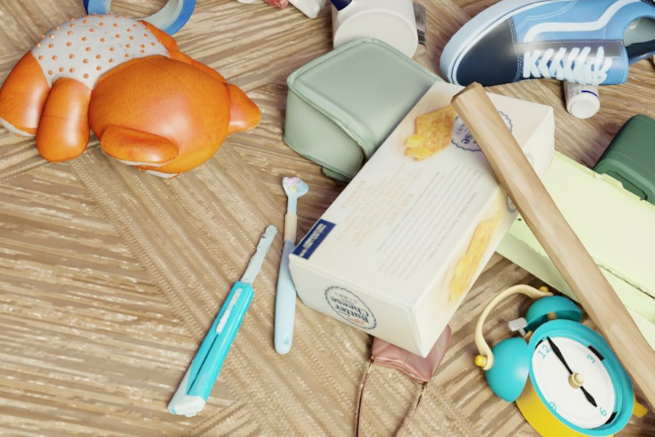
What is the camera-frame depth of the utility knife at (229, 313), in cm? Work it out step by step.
Edges: (276, 229), (178, 415)
True size across the view ≈ 14.3 cm
Size in pixels = √((276 − 178)² + (415 − 229)²) = 210 px
Focal length ≈ 840 px
Depth = focal length × true size / size in pixels = 840 × 14.3 / 210 = 57.2 cm
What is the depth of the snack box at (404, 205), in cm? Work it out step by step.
Edges: (496, 93), (346, 324)
True size across the view ≈ 20.0 cm
Size in pixels = √((496 − 346)² + (324 − 93)²) = 275 px
Depth = focal length × true size / size in pixels = 840 × 20.0 / 275 = 61.1 cm
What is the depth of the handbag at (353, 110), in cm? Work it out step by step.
Edges: (393, 47), (297, 153)
True size across the view ≈ 12.0 cm
Size in pixels = √((393 − 297)² + (153 − 47)²) = 143 px
Depth = focal length × true size / size in pixels = 840 × 12.0 / 143 = 70.5 cm
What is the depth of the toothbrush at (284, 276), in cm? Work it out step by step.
Edges: (295, 176), (284, 354)
True size across the view ≈ 13.0 cm
Size in pixels = √((295 − 284)² + (354 − 176)²) = 178 px
Depth = focal length × true size / size in pixels = 840 × 13.0 / 178 = 61.3 cm
